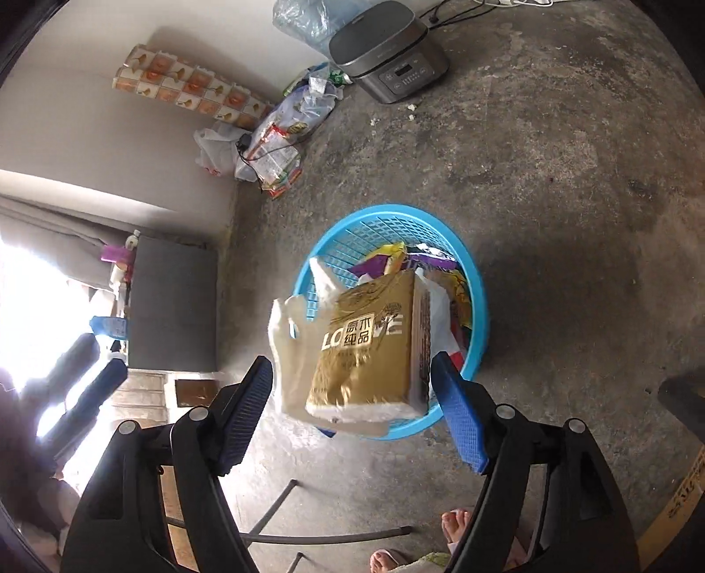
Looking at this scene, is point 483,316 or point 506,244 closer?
point 483,316

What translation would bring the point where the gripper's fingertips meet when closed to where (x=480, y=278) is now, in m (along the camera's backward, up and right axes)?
(-0.073, 0.047, 0.104)

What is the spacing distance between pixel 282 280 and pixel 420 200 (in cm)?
45.5

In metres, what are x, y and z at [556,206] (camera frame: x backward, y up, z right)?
(-0.321, 0.133, 0.324)

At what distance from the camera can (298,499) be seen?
2.010 ft

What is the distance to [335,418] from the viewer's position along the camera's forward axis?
4.45 inches

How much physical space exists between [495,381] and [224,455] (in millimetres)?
403

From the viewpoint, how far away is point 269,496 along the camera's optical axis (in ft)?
2.34

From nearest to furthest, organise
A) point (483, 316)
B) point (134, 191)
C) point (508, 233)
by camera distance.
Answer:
1. point (483, 316)
2. point (508, 233)
3. point (134, 191)

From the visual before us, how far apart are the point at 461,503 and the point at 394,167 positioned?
27.19 inches

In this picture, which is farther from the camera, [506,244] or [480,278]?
[506,244]

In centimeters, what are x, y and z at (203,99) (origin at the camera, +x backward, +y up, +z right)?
(-77.8, 78.6, -60.4)

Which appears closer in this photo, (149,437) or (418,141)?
(149,437)

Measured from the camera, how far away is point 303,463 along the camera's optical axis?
2.018 feet

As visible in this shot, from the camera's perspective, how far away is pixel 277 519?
2.184 ft

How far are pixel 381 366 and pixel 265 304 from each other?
2.520 feet

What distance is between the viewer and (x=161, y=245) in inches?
38.66

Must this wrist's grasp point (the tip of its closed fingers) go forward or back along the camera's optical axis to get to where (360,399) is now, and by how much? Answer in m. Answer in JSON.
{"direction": "back", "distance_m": 0.028}

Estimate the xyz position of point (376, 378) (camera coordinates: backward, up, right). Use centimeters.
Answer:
(-10.2, -3.4, 1.0)

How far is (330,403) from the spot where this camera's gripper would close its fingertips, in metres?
0.03

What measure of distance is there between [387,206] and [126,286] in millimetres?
1159

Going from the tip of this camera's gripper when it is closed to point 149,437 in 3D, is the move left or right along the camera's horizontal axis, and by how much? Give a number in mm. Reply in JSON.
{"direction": "left", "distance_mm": 70}

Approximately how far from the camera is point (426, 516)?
0.38 m

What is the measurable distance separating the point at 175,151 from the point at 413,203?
3.596ft

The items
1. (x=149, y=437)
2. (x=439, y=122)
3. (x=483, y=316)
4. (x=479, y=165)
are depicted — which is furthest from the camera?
(x=439, y=122)

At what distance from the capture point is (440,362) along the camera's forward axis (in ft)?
0.34

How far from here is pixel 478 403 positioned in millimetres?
77
